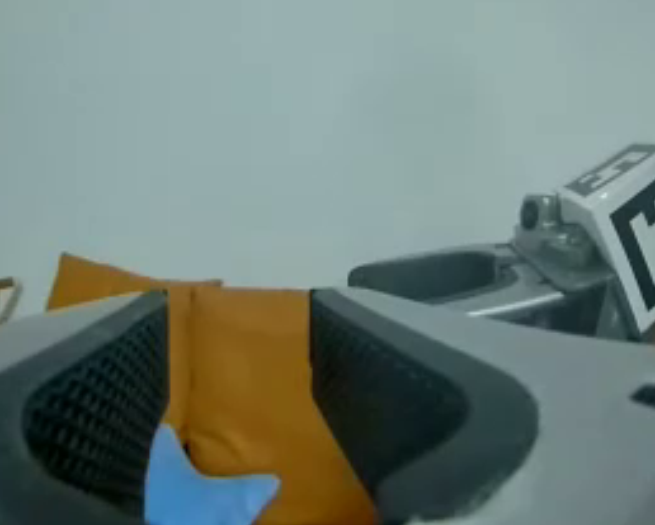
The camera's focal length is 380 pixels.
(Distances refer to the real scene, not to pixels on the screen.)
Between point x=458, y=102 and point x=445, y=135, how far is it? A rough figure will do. 8 centimeters
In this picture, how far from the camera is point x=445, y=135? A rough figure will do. 79 centimeters
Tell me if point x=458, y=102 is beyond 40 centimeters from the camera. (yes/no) Yes
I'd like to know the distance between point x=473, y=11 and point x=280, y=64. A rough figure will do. 45 centimeters
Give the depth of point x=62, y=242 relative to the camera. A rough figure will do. 84 centimeters
